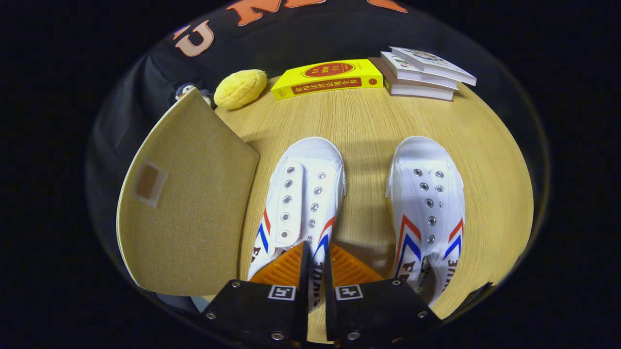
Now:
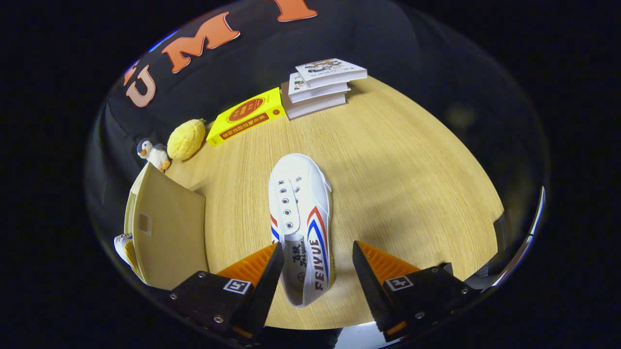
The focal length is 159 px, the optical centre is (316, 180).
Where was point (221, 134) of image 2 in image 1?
[293, 88]
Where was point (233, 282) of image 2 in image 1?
on the gripper
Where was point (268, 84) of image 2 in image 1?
[353, 54]
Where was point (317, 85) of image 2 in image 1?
[430, 71]
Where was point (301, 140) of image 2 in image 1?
[412, 122]
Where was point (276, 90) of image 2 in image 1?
[367, 61]
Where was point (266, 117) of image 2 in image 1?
[358, 83]
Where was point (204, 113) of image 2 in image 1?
[267, 68]
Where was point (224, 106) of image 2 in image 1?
[295, 65]
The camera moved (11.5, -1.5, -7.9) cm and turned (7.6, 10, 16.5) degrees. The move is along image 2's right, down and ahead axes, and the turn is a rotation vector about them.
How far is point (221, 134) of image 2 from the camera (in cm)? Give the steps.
In image 1: (293, 88)
Lens distortion: too large to triangulate
Estimated depth ~ 39.1 cm
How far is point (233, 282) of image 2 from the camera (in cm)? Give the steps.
In image 1: it moves with the camera, so can't triangulate
Estimated depth ~ 6.5 cm
